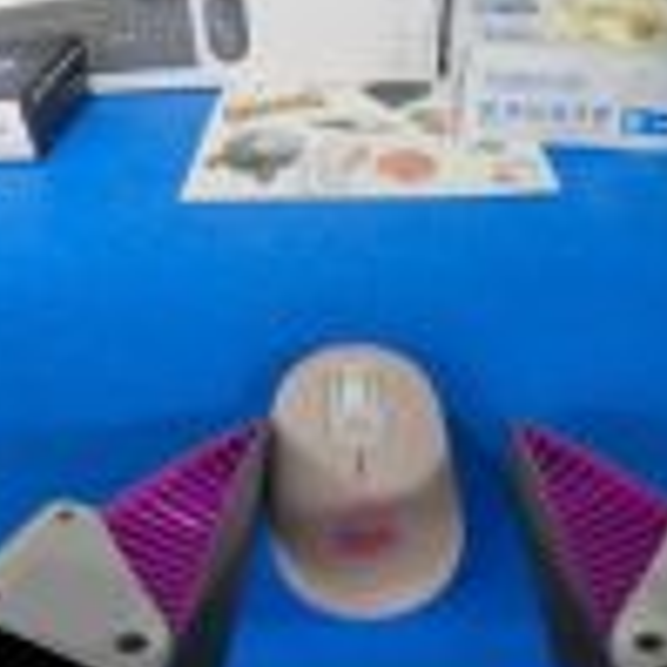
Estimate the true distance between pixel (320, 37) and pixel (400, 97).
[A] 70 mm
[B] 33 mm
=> A
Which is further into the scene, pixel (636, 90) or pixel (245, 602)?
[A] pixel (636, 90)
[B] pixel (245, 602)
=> A
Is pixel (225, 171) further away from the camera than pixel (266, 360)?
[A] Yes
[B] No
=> A
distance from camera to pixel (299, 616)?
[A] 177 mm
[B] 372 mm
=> A
